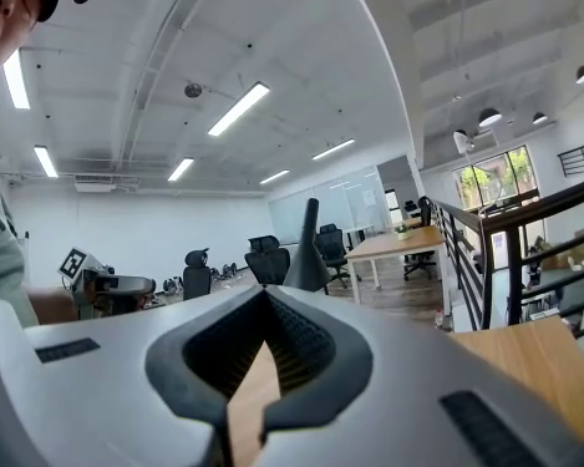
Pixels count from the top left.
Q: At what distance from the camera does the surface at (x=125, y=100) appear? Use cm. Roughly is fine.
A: Around 164 cm.
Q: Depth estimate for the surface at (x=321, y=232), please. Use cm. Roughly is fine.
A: Close to 391 cm.
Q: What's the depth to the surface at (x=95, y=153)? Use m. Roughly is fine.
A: I'd estimate 2.53 m.
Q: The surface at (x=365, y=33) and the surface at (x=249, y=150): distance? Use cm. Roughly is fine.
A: They're about 411 cm apart.
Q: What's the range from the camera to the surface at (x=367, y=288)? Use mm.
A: Maybe 2913 mm.
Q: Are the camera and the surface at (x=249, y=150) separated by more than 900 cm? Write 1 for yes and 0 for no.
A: 0
